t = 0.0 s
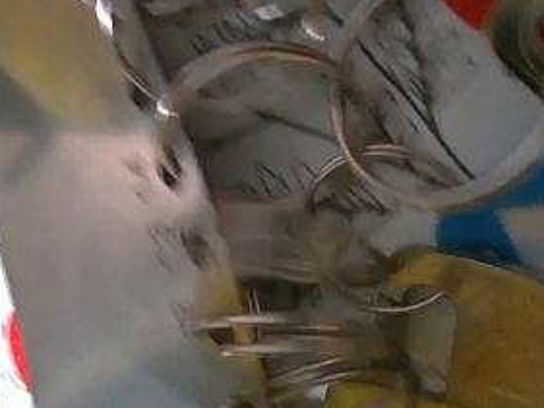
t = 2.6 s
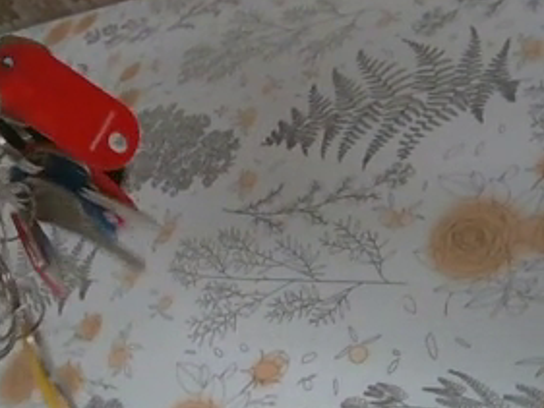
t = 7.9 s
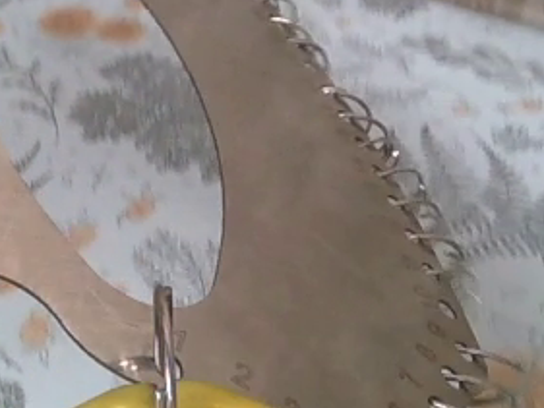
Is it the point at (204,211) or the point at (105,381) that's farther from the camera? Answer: point at (204,211)
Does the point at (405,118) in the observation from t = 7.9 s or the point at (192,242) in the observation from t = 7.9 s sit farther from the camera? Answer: point at (405,118) in the observation from t = 7.9 s
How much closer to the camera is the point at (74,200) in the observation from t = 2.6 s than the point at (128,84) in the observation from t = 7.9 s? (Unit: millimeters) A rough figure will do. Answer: 253
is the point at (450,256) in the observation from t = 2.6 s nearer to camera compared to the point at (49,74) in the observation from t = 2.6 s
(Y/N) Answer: N.
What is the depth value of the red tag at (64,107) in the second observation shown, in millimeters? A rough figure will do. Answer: 203
